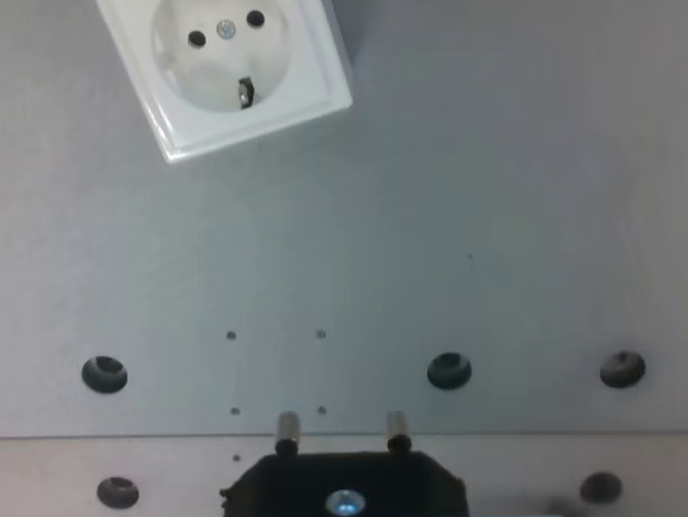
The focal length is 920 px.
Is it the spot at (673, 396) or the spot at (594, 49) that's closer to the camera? spot at (594, 49)
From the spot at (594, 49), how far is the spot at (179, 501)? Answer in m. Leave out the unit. 0.249
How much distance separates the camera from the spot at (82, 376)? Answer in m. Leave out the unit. 0.369
